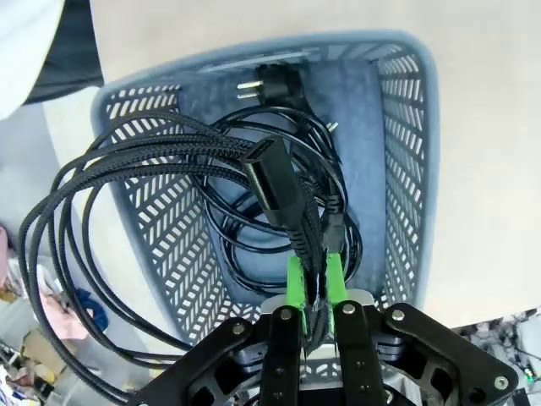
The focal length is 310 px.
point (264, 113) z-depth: 276 mm
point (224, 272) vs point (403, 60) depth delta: 212 mm
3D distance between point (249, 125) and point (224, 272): 198 mm
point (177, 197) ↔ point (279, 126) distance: 120 mm
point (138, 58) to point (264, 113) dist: 155 mm
